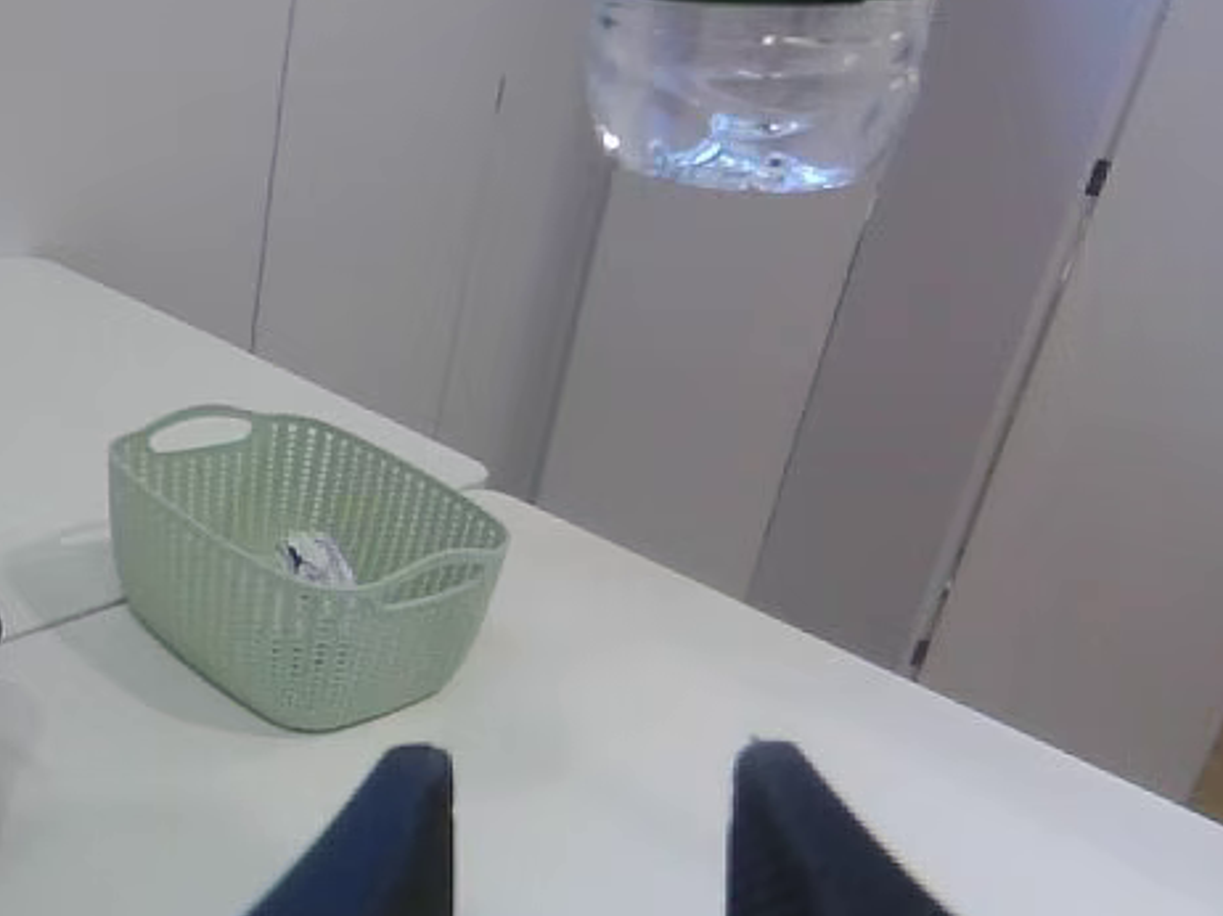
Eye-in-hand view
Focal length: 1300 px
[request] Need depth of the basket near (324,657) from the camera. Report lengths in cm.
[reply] 63.3
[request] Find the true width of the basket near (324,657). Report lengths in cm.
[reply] 21.1
